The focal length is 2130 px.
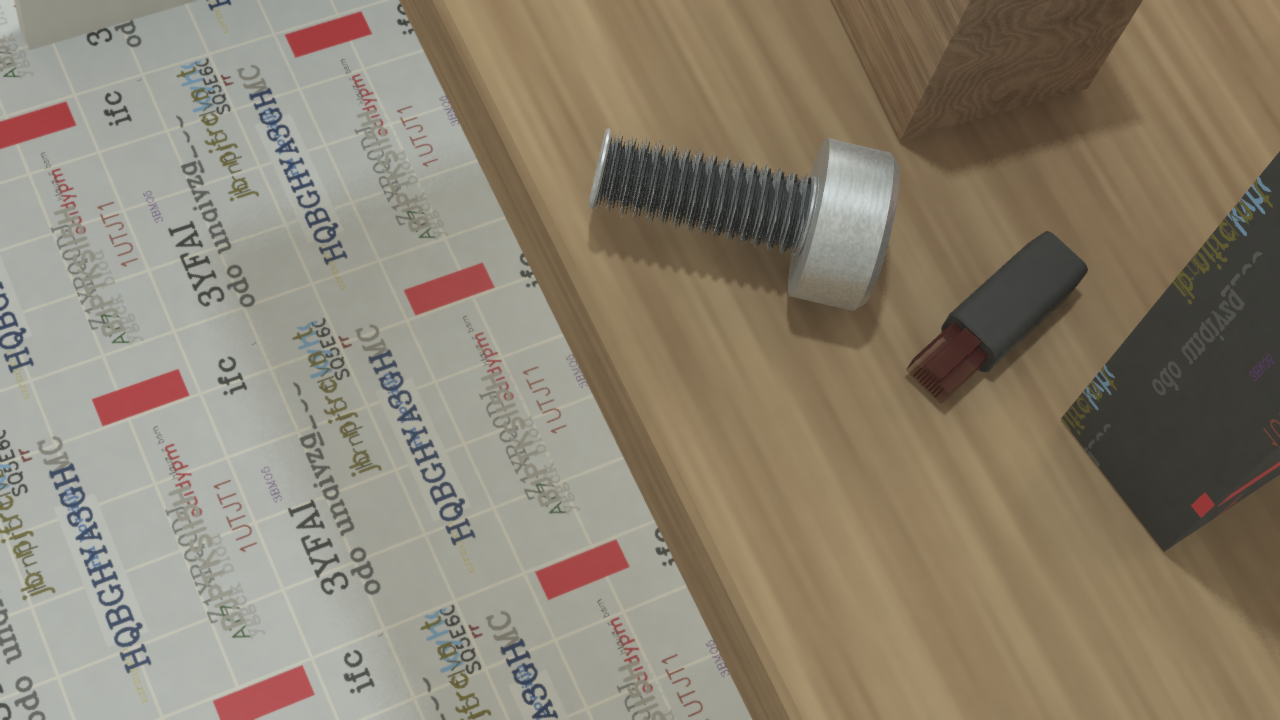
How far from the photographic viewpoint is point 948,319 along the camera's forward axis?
50.5cm

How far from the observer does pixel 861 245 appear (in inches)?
18.94

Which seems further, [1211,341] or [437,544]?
[437,544]

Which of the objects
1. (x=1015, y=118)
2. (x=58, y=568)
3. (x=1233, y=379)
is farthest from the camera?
(x=58, y=568)

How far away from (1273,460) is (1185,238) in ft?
0.29

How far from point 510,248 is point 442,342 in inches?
3.35

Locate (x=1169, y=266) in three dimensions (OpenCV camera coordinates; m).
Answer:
(0.132, -0.023, 0.530)

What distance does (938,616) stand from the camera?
18.97 inches

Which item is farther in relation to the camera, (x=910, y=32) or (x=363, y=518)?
(x=363, y=518)

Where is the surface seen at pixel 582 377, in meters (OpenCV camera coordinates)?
(-0.038, 0.012, 1.408)

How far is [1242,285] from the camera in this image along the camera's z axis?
42.3 centimetres

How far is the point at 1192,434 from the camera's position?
0.46 m

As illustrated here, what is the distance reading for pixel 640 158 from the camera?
0.49 m

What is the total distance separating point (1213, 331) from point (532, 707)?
3.008 ft

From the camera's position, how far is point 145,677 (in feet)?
4.21

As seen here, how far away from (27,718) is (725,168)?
89.7 cm

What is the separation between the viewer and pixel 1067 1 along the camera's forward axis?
1.629 feet
